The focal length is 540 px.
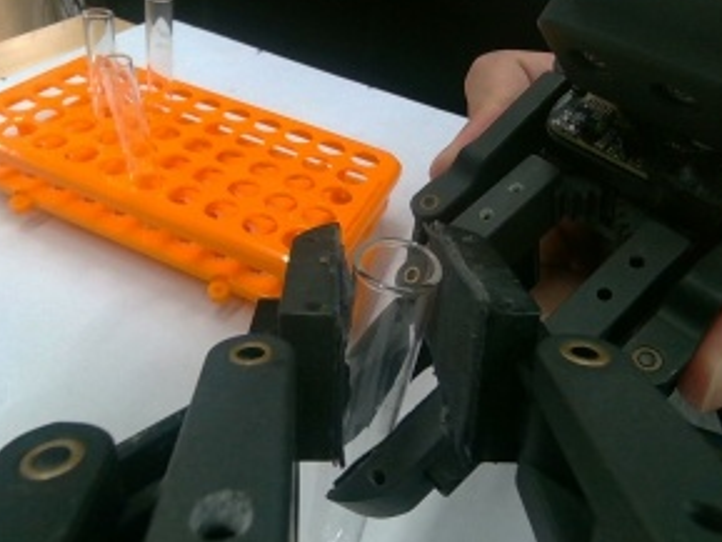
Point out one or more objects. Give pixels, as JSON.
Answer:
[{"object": "clear glass test tube", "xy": [383, 338]}]

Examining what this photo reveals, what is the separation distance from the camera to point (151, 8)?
29.1cm

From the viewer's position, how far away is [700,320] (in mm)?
109

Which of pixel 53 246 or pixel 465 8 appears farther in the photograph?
pixel 465 8

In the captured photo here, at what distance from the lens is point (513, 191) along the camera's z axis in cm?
13.6

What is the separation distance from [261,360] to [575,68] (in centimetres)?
9.3

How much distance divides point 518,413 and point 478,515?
6.83 inches

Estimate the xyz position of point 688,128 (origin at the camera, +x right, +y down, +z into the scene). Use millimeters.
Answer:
(66, -29, 112)

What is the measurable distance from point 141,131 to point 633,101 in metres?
0.222

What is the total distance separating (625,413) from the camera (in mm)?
63

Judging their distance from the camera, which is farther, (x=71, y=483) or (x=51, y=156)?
(x=51, y=156)

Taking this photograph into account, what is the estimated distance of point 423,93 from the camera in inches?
42.99

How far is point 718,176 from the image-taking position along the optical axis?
0.376 ft

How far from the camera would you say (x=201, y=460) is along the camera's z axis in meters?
0.055

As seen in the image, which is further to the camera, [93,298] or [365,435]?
[93,298]

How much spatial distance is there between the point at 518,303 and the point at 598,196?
0.224 feet

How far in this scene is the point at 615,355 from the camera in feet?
0.242

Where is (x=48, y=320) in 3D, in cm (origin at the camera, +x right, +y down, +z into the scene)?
(-15.8, 2.5, 26.5)
